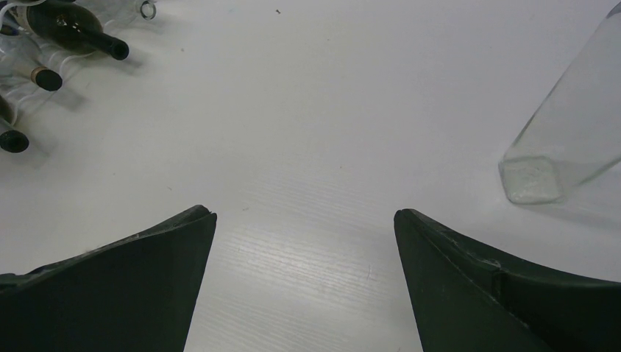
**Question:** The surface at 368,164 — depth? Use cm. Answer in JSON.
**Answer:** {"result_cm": 36.0}

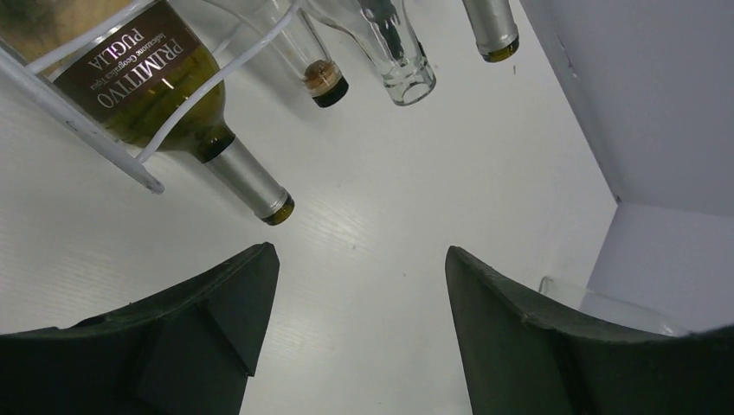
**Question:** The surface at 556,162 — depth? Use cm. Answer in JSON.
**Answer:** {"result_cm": 65.5}

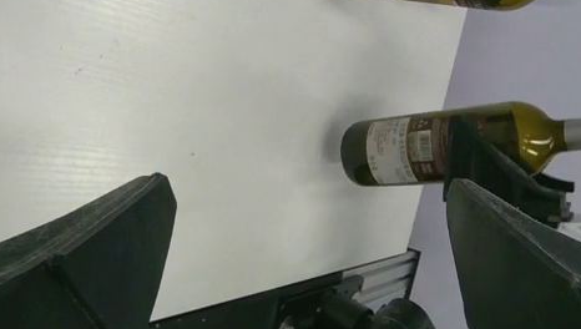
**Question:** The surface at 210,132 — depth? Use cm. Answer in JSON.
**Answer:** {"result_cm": 46.0}

